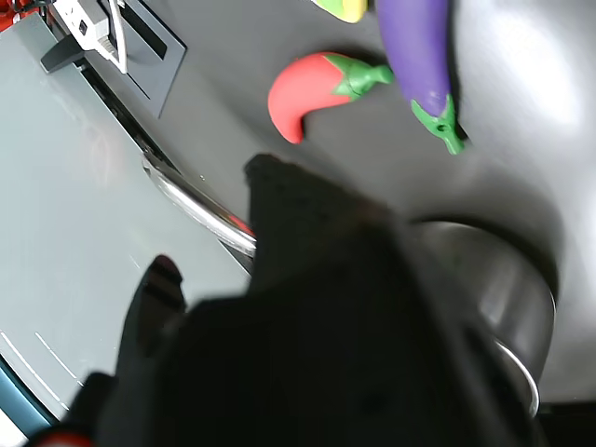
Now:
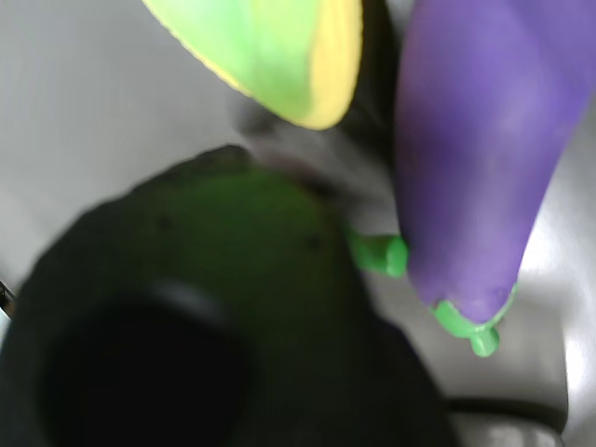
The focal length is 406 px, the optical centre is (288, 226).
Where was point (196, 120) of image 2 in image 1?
[313, 27]
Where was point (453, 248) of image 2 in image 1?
[404, 67]
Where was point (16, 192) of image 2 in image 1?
[201, 72]
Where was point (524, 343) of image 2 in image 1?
[491, 164]
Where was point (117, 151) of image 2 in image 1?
[274, 42]
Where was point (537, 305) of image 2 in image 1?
[488, 132]
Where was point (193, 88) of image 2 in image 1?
[311, 12]
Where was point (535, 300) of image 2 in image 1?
[486, 128]
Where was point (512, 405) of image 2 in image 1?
[503, 234]
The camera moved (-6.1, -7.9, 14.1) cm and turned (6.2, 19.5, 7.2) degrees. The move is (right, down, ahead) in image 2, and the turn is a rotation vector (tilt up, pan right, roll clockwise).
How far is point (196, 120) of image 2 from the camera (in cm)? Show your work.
Same point in image 1: (313, 27)
Lens distortion: too large to triangulate
Depth by eye ≈ 13.4 cm
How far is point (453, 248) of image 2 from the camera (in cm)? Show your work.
Same point in image 1: (404, 67)
Lens distortion: too large to triangulate
Depth by eye ≈ 9.4 cm
